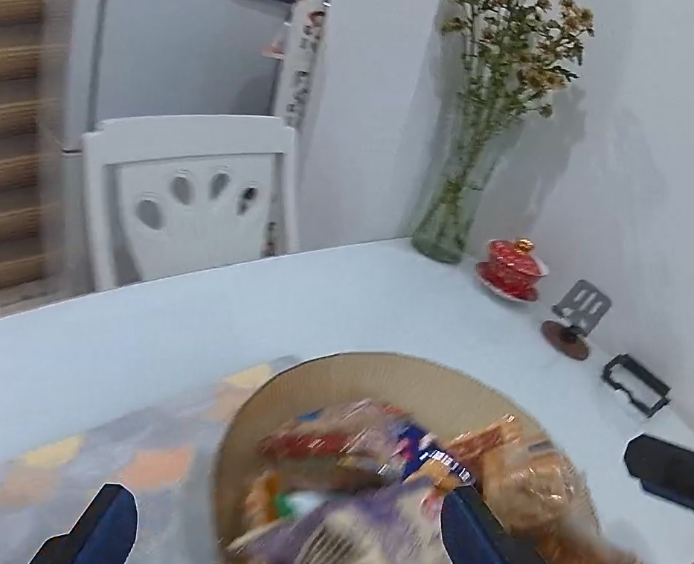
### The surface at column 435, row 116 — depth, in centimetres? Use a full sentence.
Measured from the camera, the surface at column 435, row 116 is 73.3 cm away.

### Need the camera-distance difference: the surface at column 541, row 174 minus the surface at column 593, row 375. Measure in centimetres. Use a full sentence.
The surface at column 541, row 174 is farther from the camera than the surface at column 593, row 375 by 12.5 cm.

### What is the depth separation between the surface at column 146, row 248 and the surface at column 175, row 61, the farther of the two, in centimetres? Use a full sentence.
Seen from the camera, the surface at column 175, row 61 lies further off than the surface at column 146, row 248 by about 28.7 cm.

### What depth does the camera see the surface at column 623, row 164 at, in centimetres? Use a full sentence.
Judging by eye, the surface at column 623, row 164 is 63.4 cm from the camera.

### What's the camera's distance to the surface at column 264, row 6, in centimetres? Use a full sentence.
The surface at column 264, row 6 has a depth from the camera of 95.2 cm.

